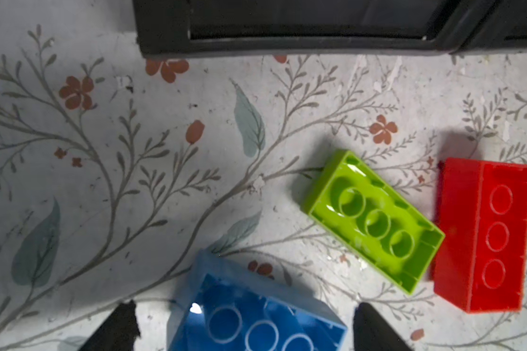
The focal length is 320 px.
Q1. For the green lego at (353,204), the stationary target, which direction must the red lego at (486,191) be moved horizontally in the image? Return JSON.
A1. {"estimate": "left"}

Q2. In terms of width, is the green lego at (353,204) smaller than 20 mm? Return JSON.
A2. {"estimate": false}

